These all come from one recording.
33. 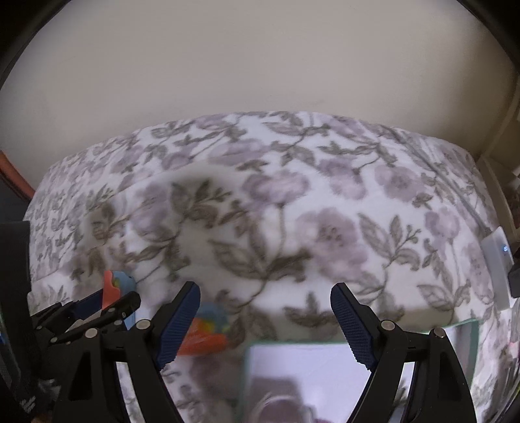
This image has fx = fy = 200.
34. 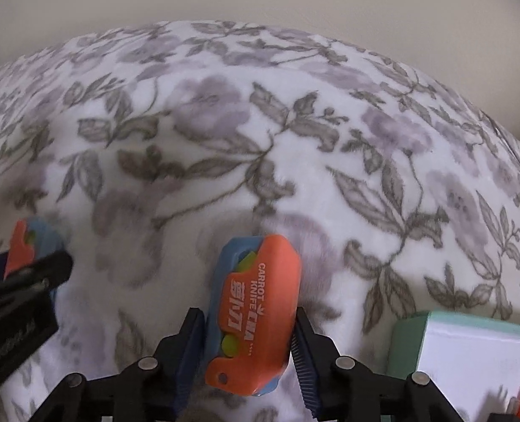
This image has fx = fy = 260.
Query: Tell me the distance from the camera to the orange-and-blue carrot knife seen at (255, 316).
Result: 9.8 centimeters
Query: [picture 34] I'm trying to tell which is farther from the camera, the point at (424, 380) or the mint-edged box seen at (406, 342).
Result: the mint-edged box seen at (406, 342)
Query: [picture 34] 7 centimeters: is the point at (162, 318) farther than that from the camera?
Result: yes
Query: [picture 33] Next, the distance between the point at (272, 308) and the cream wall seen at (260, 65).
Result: 31.8 centimeters
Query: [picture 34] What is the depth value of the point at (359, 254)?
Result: 14.0 centimeters
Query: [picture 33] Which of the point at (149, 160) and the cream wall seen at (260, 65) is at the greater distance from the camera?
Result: the point at (149, 160)
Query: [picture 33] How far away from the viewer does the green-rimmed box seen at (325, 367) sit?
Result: 13.0 centimeters
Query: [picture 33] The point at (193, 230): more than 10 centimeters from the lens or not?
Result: yes
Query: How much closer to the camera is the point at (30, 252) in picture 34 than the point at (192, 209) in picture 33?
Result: 10.1 centimeters
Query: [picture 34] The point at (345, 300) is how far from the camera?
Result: 12.8 centimeters
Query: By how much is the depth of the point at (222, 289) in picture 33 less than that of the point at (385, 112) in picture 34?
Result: 3.1 centimeters
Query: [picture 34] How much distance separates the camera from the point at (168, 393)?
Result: 6.0 centimeters
